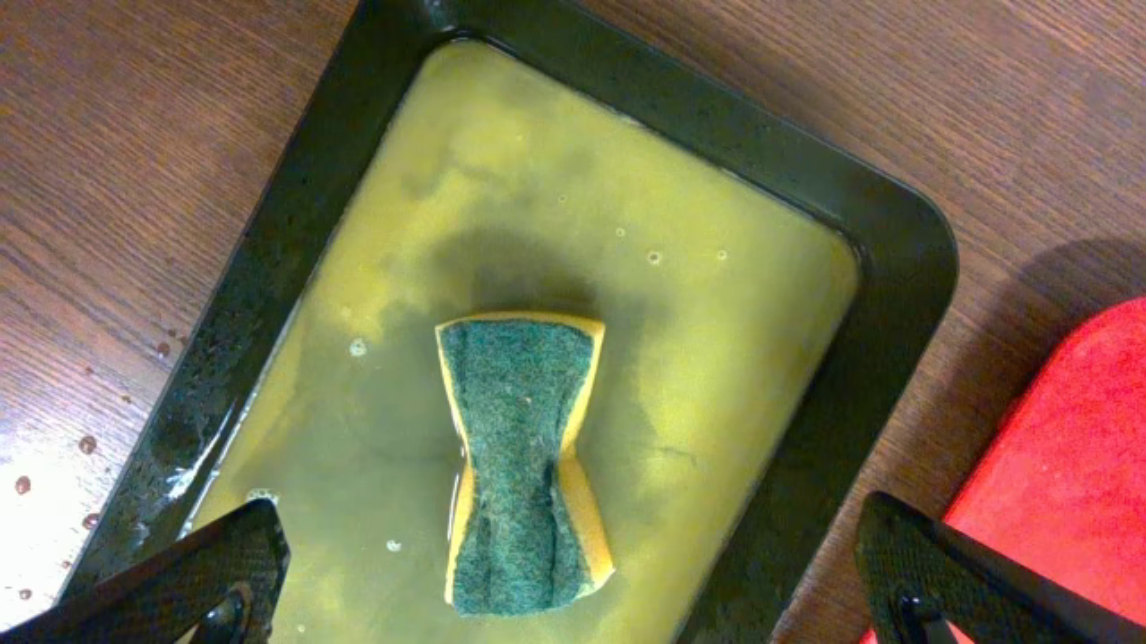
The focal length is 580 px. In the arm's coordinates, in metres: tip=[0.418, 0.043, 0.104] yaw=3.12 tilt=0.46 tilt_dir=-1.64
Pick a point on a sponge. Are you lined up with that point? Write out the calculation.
Sponge: pixel (530, 562)
Going straight down, the gripper lands at: (564, 429)
Gap right in the image ≈ -0.010 m
Gap up in the image ≈ -0.041 m
Image right, in the arm's axes = (cos(yaw), sin(yaw)) = (cos(3.12), sin(3.12)) = (-1.000, 0.022)
Image up, in the arm's axes = (-sin(yaw), cos(yaw)) = (-0.022, -1.000)
Move = gap right × image right + gap up × image up = -0.010 × (-1.000, 0.022) + (-0.041) × (-0.022, -1.000) = (0.011, 0.041) m
Target = tip + move = (0.418, 0.043) + (0.011, 0.041) = (0.429, 0.084) m
Length of the move = √(0.011² + 0.041²) = 0.042 m
Lined up (within 0.02 m)? 0.042 ≥ 0.02, so no
